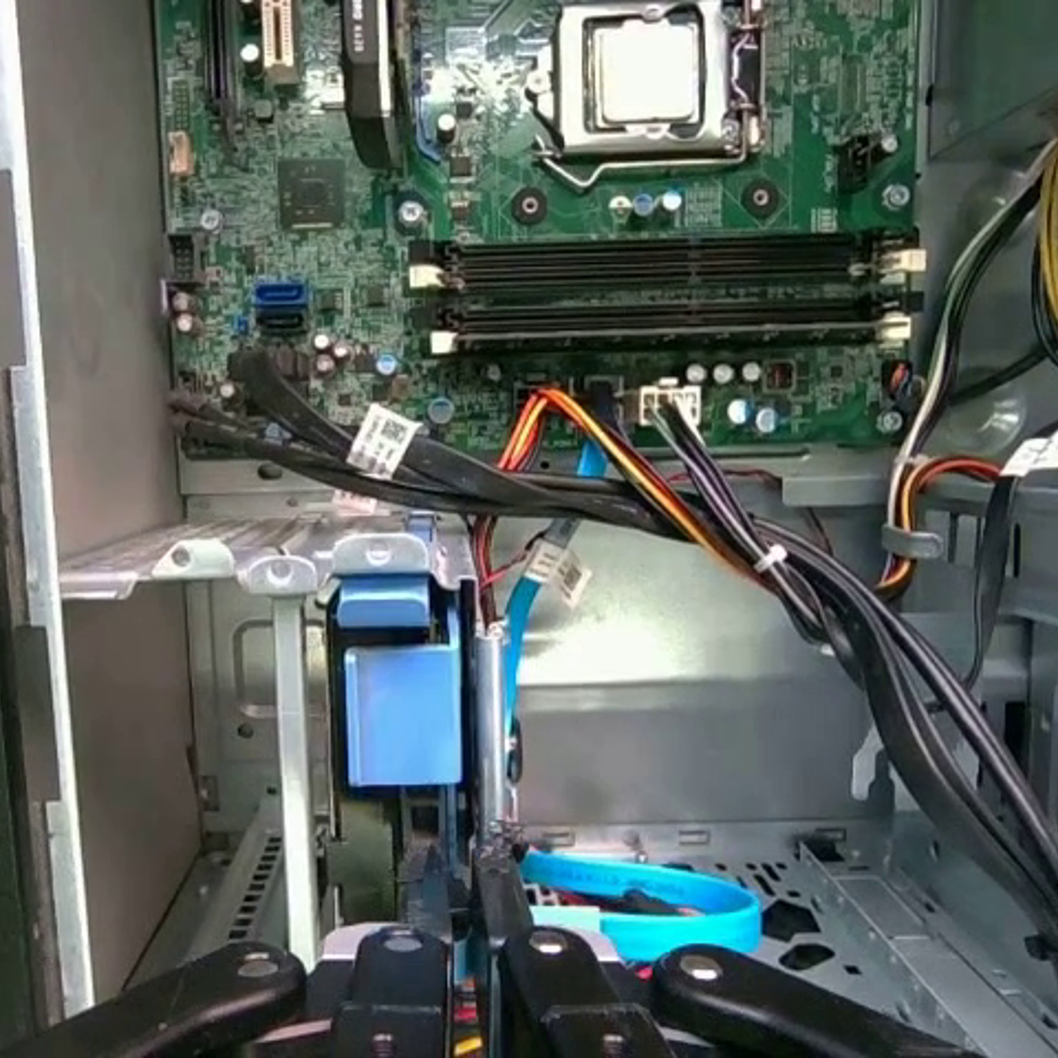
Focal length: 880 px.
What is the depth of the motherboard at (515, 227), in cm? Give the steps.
True size ≈ 24.3 cm
Endpoints: (168, 227), (913, 227)
Size in pixels = 913 - 168 = 745 px
Distance = focal length × true size / size in pixels = 880 × 24.3 / 745 = 28.7 cm
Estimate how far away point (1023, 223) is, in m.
0.283
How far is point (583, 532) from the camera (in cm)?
31.4
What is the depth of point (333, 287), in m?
0.287
